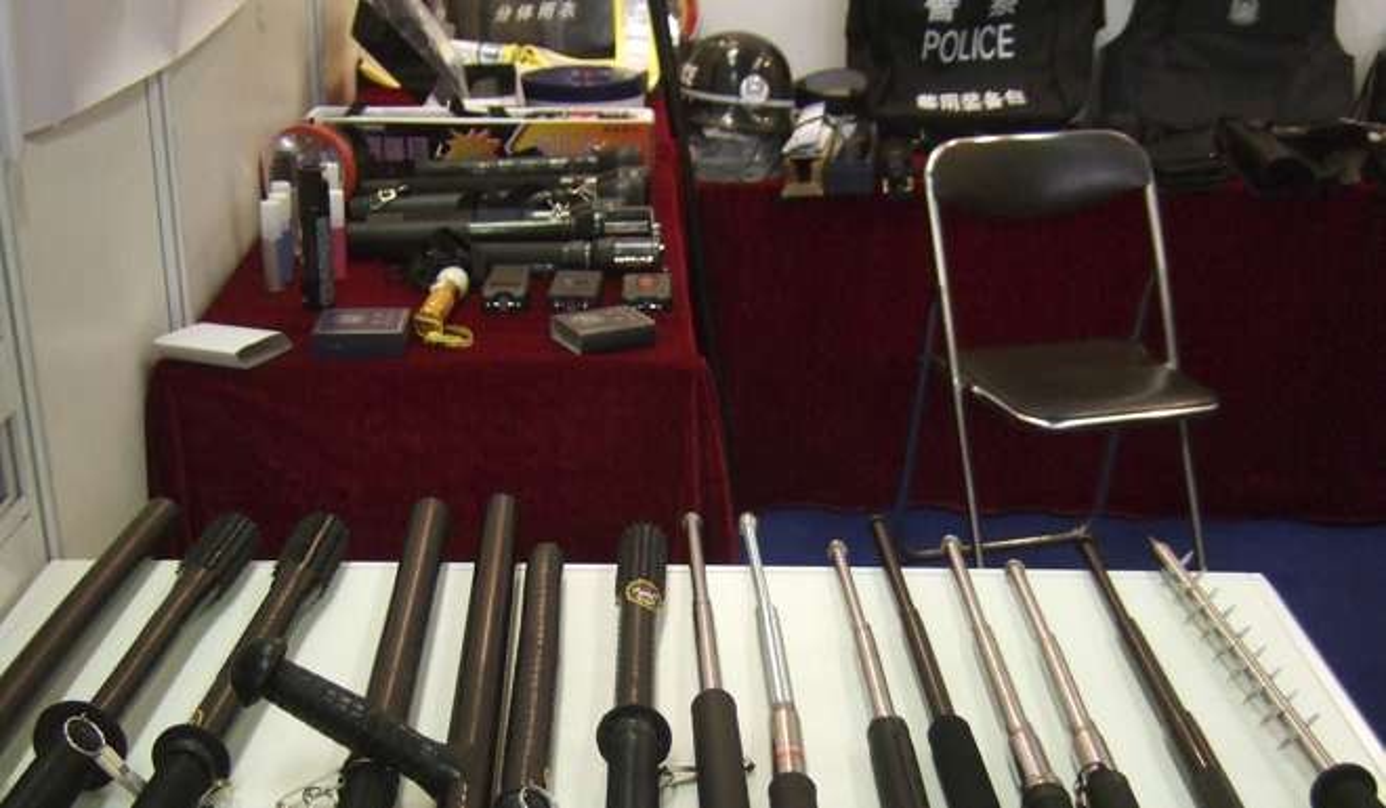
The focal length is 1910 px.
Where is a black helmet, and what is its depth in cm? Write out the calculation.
Location: (738, 84)
Edges: (685, 59), (792, 110)
Size in pixels = √((792 - 685)² + (110 - 59)²) = 119 px
True size ≈ 25.0 cm
Distance from the camera = focal length × true size / size in pixels = 1910 × 25.0 / 119 = 401.3 cm
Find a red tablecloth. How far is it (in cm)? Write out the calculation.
Location: (446, 422)
Edges: (148, 427), (719, 422)
Size in pixels = √((719 - 148)² + (427 - 422)²) = 571 px
True size ≈ 78.9 cm
Distance from the camera = focal length × true size / size in pixels = 1910 × 78.9 / 571 = 263.9 cm
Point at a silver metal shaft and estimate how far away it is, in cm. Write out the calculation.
Location: (773, 664)
Edges: (748, 515), (792, 771)
Size in pixels = √((792 - 748)² + (771 - 515)²) = 260 px
True size ≈ 26.3 cm
Distance from the camera = focal length × true size / size in pixels = 1910 × 26.3 / 260 = 193.2 cm
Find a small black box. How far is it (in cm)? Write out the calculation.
Location: (601, 330)
Edges: (549, 330), (654, 330)
Size in pixels = 654 - 549 = 105 px
True size ≈ 14.5 cm
Distance from the camera = focal length × true size / size in pixels = 1910 × 14.5 / 105 = 263.8 cm
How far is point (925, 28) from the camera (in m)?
4.271
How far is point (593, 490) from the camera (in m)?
2.695
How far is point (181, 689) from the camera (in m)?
2.017
